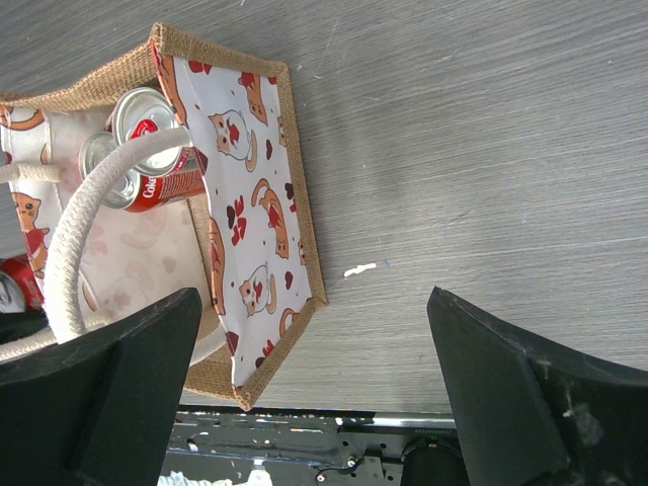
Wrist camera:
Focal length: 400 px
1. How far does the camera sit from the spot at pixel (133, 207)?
I'd say 28.2 centimeters.
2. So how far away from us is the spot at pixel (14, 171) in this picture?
Approximately 25.5 centimeters.
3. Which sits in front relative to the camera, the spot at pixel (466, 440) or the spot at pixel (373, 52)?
Closer: the spot at pixel (466, 440)
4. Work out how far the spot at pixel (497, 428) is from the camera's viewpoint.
Approximately 9.3 centimeters.
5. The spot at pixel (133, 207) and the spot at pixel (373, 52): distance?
About 21.2 centimeters.
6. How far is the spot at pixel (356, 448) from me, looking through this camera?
Its depth is about 41.4 centimeters.
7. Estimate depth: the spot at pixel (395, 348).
About 37.1 centimeters from the camera.
